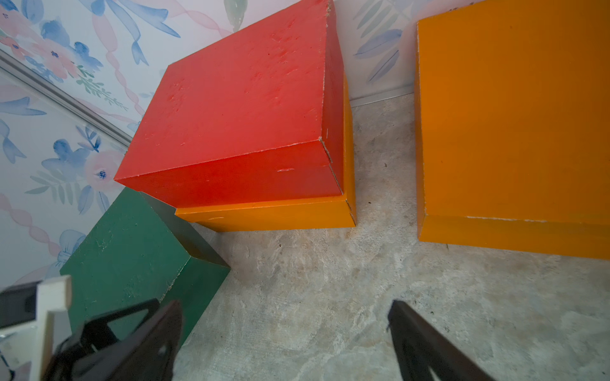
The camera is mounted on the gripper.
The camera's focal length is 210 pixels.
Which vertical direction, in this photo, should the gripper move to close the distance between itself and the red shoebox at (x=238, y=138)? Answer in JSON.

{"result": "up"}

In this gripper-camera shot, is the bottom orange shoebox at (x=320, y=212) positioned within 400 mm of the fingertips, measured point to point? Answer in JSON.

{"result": true}

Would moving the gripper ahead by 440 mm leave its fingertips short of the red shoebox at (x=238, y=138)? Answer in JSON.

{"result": false}

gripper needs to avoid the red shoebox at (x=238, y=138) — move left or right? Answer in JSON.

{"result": "right"}

